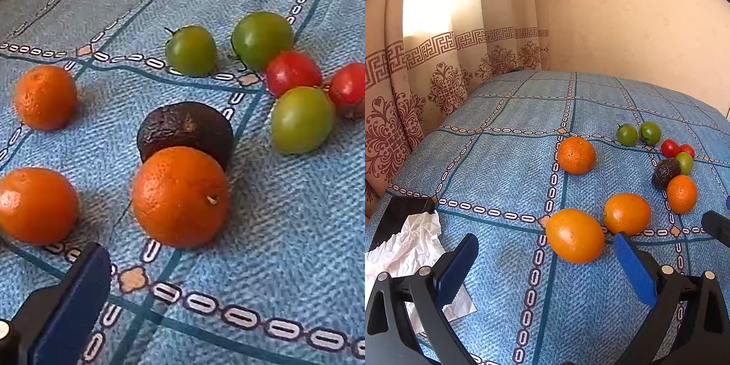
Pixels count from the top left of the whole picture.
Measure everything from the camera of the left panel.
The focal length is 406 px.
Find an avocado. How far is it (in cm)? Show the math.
Location: (184, 130)
Edges: (138, 129), (234, 136)
Apparent size = sqrt((234 - 138)^2 + (136 - 129)^2) = 96 px
Real size ≈ 4.0 cm
Depth = focal length * real size / apparent size = 406 * 4.0 / 96 = 16.9 cm
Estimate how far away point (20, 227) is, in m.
0.16
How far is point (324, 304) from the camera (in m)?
0.13
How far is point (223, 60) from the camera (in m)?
0.25
